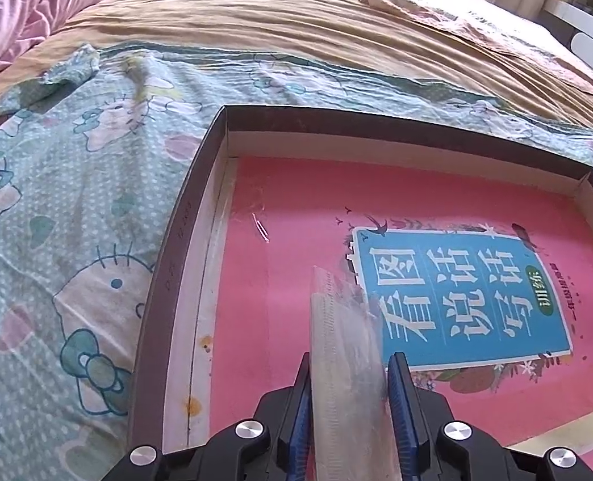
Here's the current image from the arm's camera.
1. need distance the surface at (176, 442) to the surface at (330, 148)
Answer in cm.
Around 18.8 cm.
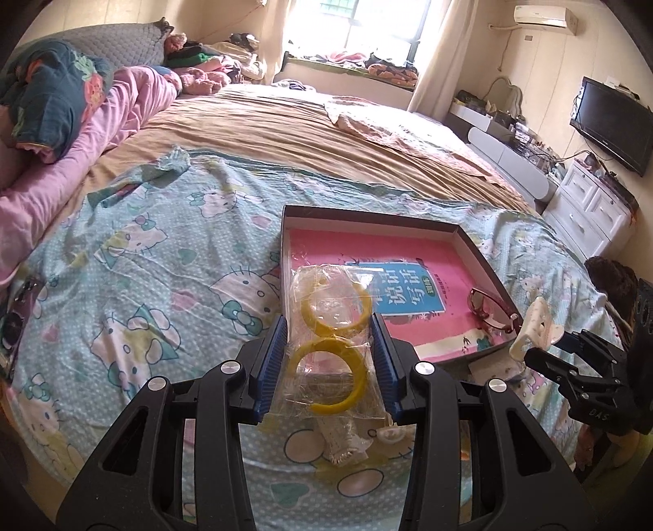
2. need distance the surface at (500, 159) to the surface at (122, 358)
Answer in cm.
Around 232.7 cm.
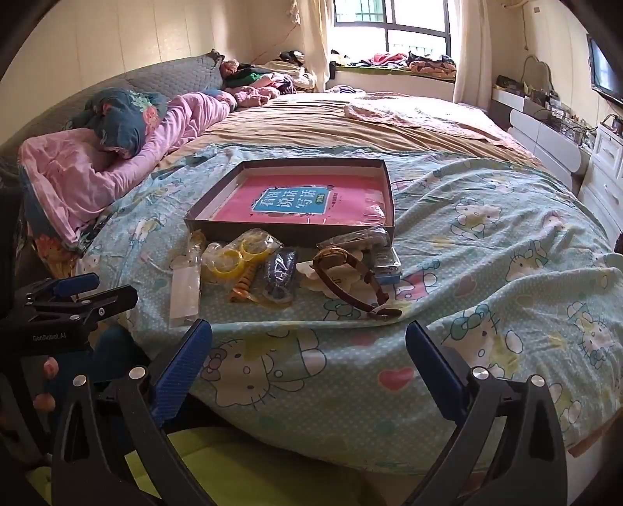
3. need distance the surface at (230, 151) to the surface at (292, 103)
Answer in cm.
Around 88.2 cm.
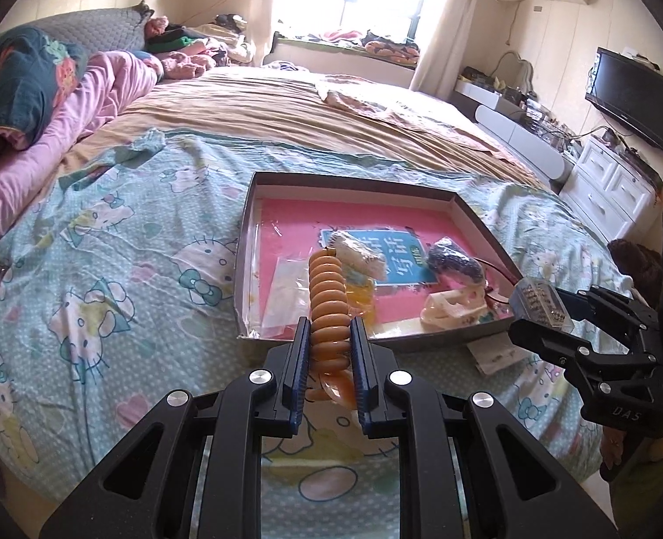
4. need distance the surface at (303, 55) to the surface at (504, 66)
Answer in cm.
Around 215.7 cm.
